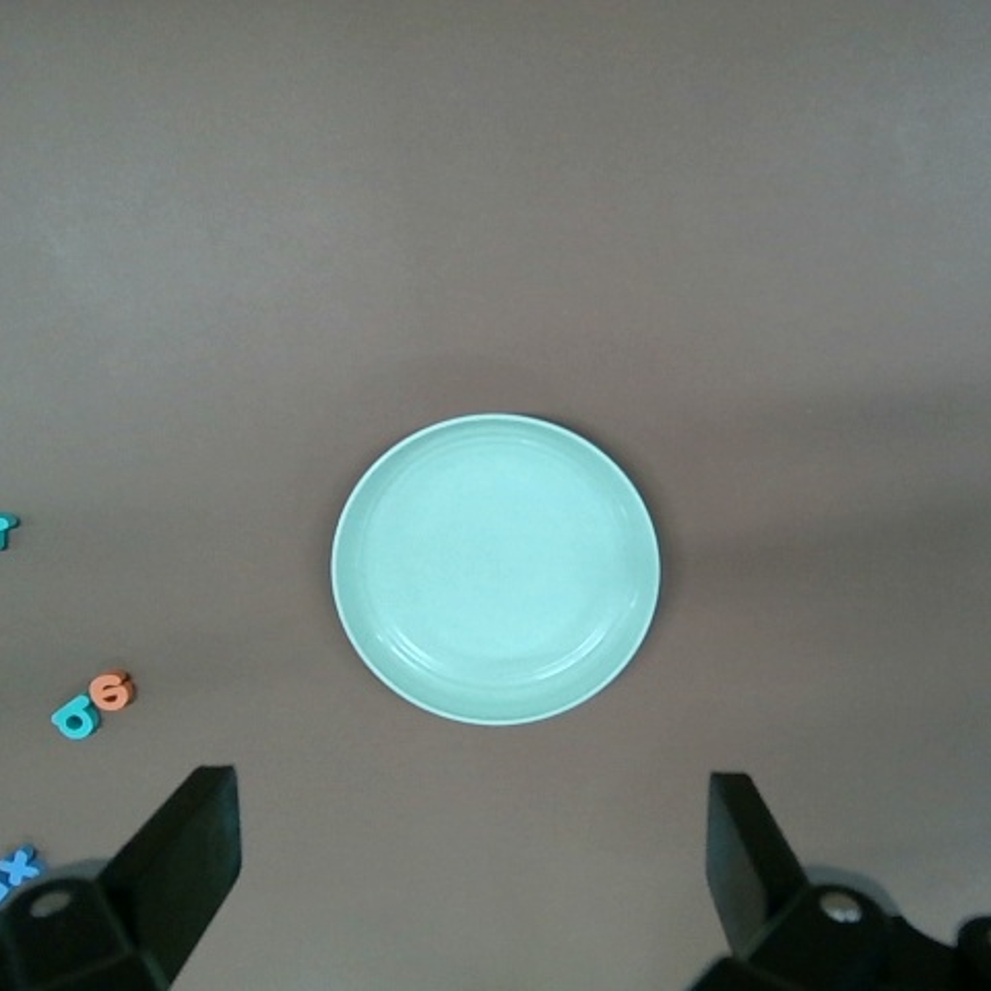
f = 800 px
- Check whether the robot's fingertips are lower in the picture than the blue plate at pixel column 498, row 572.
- Yes.
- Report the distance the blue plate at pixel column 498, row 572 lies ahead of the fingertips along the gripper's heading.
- In the pointing direction, the distance still to close between the jaws and the blue plate is 0.342m.
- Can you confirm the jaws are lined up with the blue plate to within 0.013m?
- no
